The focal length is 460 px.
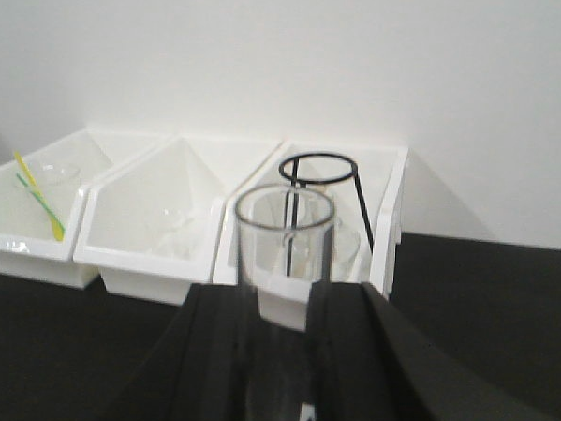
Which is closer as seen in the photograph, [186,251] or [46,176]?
[186,251]

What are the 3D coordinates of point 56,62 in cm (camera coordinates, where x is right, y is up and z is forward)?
(-32.0, 21.2, 66.1)

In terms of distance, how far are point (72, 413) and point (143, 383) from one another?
14.00 inches

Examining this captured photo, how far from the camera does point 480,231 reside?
22.62 inches

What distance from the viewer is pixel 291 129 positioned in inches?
23.40

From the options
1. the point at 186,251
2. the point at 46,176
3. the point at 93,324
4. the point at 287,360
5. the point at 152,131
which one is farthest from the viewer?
the point at 152,131

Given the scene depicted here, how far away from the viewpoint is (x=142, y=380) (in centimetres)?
7.9

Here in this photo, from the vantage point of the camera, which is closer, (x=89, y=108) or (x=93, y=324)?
(x=93, y=324)

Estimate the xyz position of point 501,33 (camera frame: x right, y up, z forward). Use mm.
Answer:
(227, 182, 475)

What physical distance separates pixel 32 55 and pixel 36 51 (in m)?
0.01

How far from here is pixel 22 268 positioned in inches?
21.35

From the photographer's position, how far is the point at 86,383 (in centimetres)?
40.4

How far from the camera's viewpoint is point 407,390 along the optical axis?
73 mm

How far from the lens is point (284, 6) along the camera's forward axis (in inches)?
20.81

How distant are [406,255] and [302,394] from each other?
477mm

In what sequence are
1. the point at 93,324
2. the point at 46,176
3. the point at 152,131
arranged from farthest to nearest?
the point at 152,131
the point at 46,176
the point at 93,324

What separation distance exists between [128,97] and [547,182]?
0.54 meters

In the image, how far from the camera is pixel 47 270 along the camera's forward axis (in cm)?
52.9

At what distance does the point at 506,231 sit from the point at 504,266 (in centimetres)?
5.8

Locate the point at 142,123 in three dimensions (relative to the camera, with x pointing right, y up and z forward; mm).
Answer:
(-197, 125, 662)

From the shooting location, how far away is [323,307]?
0.10 m

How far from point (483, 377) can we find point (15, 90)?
0.73m

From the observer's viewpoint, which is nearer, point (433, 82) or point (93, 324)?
point (93, 324)
